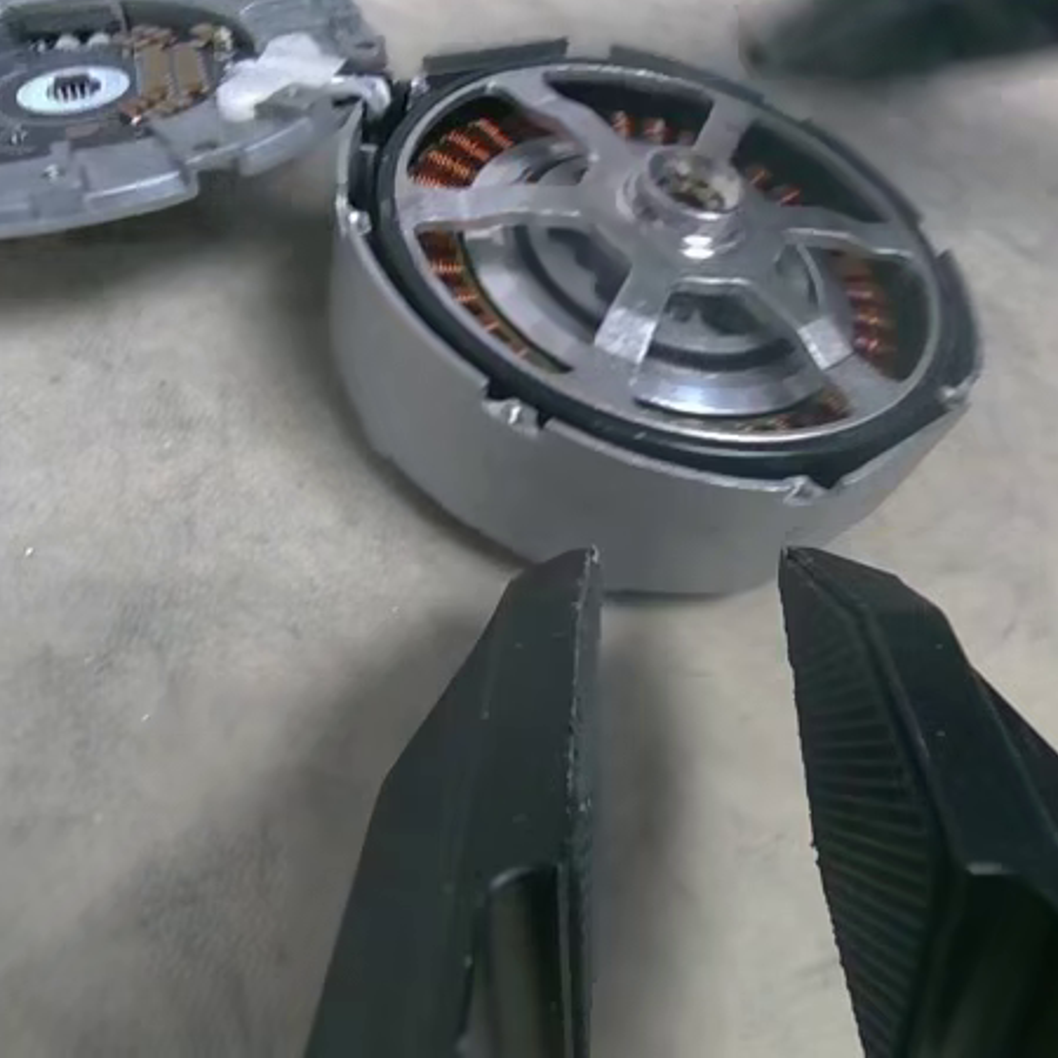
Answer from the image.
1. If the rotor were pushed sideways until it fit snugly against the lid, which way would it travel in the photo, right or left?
left
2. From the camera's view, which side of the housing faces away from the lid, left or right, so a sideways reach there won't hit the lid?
right
